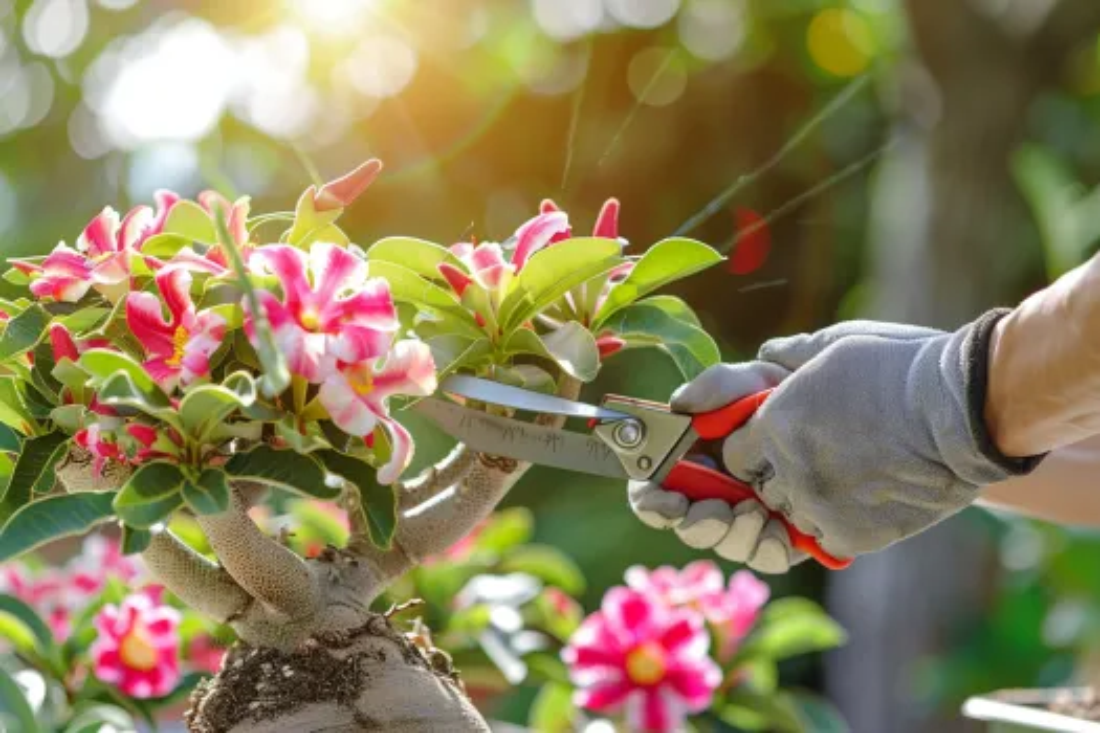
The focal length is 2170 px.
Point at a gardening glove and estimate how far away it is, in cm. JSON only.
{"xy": [843, 442], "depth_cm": 93.9}
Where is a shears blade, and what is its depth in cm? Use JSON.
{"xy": [522, 438], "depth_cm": 95.7}
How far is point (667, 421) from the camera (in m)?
0.980
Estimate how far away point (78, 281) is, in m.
0.905
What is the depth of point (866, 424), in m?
0.934
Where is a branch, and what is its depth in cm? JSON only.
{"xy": [468, 497], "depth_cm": 100.0}
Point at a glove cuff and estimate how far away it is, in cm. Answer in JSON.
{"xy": [981, 392], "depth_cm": 89.5}
